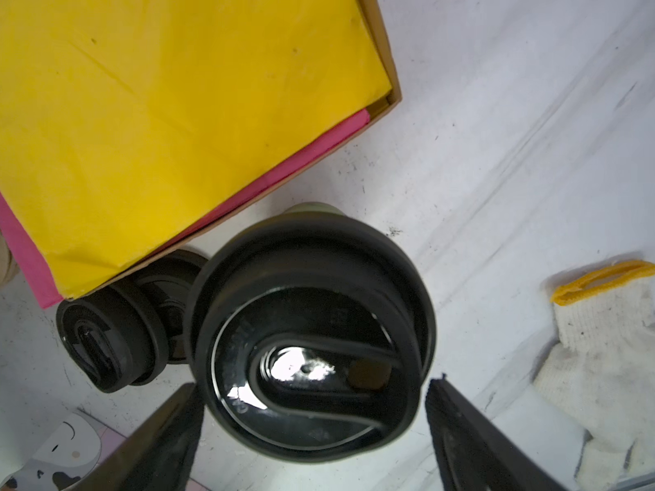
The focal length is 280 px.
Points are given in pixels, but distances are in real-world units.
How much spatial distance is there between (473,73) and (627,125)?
0.108 m

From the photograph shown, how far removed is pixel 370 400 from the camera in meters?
0.091

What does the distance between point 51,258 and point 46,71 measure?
87 mm

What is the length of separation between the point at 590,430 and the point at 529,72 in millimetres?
263

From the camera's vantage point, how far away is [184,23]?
11.8 centimetres

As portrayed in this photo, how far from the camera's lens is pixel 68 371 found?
229 millimetres

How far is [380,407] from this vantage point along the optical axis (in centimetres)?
9.0

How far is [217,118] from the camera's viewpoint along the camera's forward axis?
0.427ft

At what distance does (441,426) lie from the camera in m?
0.090

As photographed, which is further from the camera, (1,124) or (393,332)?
(1,124)

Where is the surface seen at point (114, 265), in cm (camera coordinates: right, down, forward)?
(-11.7, 1.0, 14.5)

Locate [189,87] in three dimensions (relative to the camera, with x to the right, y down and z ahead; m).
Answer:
(-0.066, -0.070, 0.125)

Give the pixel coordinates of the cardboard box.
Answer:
(387, 64)

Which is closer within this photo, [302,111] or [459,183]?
[302,111]

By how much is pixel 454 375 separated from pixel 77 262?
27.7 cm

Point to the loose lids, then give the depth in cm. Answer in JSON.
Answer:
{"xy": [114, 336], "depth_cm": 17.6}

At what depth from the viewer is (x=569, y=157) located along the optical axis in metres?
0.193

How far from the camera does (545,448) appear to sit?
0.876 ft

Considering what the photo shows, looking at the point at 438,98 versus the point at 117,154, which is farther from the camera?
the point at 438,98
